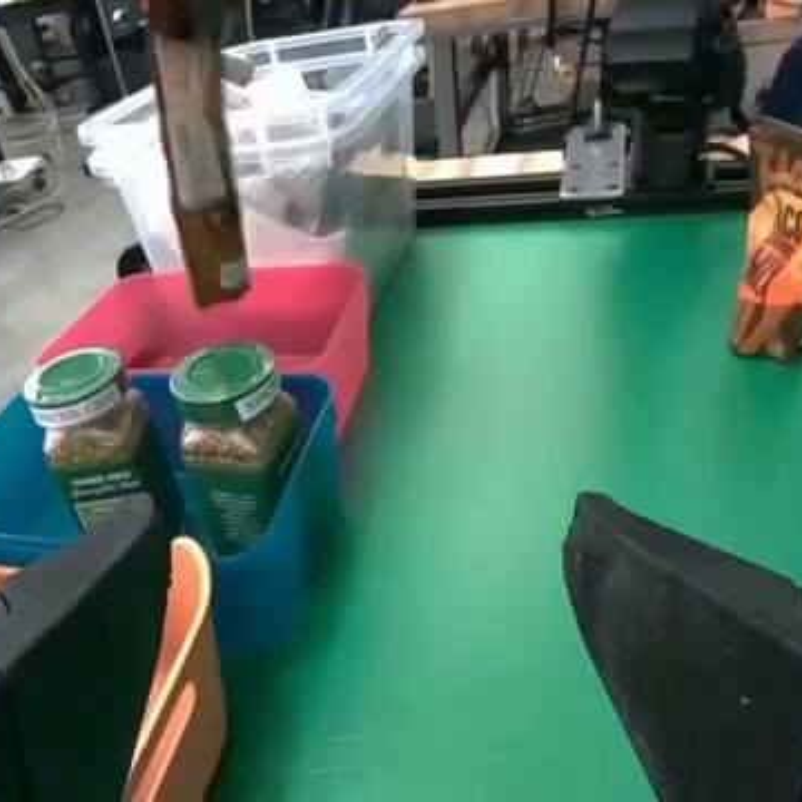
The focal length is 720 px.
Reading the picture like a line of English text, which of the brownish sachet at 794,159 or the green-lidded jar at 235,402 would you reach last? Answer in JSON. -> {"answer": "the brownish sachet"}
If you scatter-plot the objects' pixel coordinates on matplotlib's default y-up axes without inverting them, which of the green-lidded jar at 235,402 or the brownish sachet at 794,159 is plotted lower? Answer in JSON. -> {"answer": "the brownish sachet"}
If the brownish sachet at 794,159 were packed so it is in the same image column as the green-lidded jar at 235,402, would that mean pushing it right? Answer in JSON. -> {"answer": "no"}
